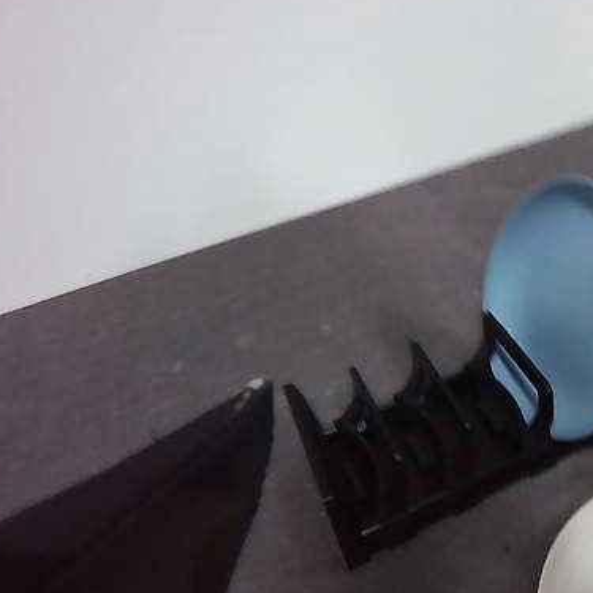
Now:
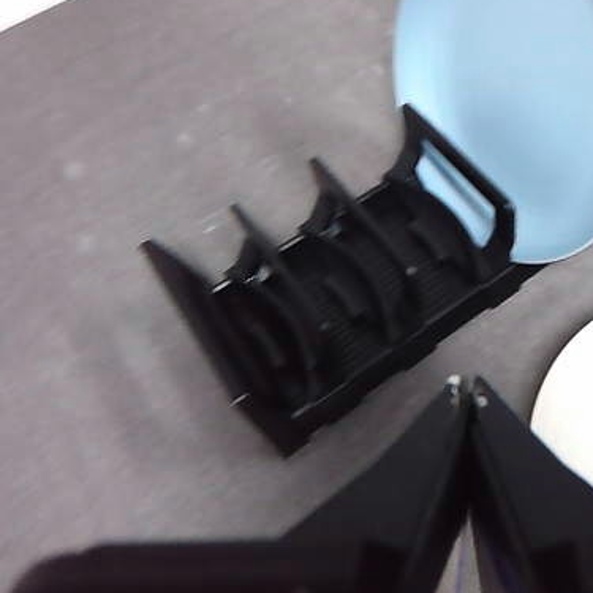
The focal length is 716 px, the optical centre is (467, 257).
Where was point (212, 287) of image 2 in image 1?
[324, 430]
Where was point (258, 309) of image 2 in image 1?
[353, 449]
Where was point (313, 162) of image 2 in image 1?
[414, 344]
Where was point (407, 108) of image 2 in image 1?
[487, 313]
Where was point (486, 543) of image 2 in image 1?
on the gripper
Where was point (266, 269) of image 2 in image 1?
[364, 423]
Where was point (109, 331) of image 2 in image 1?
hidden
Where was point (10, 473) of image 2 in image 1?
hidden
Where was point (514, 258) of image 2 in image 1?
[552, 436]
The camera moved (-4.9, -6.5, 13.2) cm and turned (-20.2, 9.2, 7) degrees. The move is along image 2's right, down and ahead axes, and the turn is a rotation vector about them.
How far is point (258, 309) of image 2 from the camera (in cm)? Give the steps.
In image 1: (353, 449)
Lens distortion: small
With the camera's turn undone = (353, 449) rotated by (20.2, -9.2, -7) degrees = (245, 214)
Parallax in y = 214 − 309 = -95 px
Pixels from centre = 214 − 257 = -43 px
Depth = (focal length × move down − pixels from centre × move ahead) / parallax = (716 × (-6.5) − (-43) × 13.2) / (-95) = (-4654 − (-567.6)) / (-95) = -4086.4 / (-95) = 43.0 cm
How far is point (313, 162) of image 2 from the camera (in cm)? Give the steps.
In image 1: (414, 344)
Lens distortion: small
With the camera's turn undone = (414, 344) rotated by (20.2, -9.2, -7) degrees = (289, 101)
Parallax in y = 101 − 162 = -61 px
Pixels from centre = 101 − 257 = -156 px
Depth = (focal length × move down − pixels from centre × move ahead) / parallax = (716 × (-6.5) − (-156) × 13.2) / (-61) = (-4654 − (-2059.2)) / (-61) = -2594.8 / (-61) = 42.5 cm
